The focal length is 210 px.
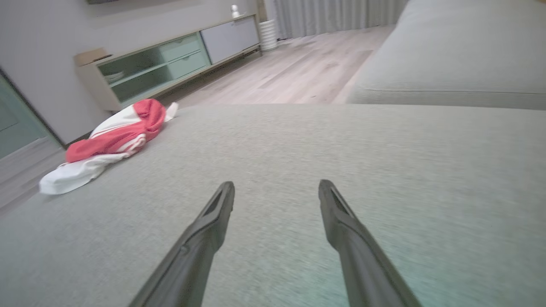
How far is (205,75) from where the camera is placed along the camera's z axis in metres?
2.609

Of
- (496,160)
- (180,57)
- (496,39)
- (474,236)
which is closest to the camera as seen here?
(474,236)

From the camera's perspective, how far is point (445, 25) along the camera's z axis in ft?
1.940

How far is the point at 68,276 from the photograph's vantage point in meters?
0.184

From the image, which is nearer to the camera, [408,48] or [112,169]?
[112,169]

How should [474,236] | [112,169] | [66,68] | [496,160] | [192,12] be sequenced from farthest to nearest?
[192,12] > [66,68] > [112,169] > [496,160] > [474,236]

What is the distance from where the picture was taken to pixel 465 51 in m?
0.414

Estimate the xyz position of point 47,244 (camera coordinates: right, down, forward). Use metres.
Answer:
(-0.260, 0.085, 0.228)

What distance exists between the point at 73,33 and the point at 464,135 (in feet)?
7.798

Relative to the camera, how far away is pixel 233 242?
16.0 cm

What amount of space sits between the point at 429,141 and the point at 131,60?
2.213m

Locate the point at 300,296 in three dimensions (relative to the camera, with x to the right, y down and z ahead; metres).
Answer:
(0.016, 0.073, 0.121)

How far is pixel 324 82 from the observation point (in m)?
1.497

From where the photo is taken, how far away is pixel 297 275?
0.426 ft

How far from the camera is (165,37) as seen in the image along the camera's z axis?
6.688 feet

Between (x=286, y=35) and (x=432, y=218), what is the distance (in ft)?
13.580

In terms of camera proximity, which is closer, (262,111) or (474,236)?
(474,236)

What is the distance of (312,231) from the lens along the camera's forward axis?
0.149 metres

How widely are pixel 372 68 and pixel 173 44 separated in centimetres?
195.2

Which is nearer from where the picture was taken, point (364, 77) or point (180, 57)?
point (364, 77)

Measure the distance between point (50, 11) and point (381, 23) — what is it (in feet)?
11.435

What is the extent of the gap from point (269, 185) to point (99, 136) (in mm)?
309

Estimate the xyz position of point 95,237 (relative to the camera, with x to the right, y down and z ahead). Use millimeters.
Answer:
(-183, 69, 211)
